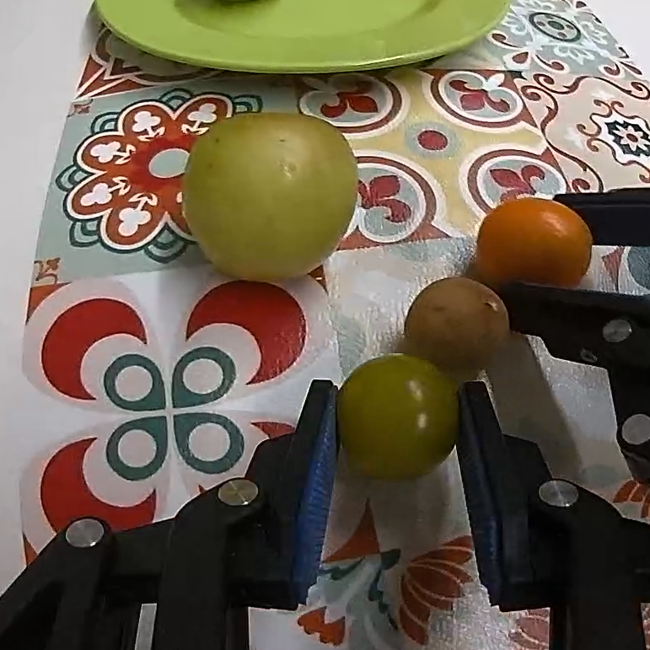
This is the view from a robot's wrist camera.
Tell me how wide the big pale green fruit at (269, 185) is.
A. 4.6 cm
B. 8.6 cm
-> A.
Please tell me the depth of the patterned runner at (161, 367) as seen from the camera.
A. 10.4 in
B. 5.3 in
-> B.
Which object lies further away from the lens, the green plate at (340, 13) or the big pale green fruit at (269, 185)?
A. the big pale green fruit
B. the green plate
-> B.
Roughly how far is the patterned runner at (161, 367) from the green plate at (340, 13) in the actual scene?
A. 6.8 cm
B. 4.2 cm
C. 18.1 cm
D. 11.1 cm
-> C.
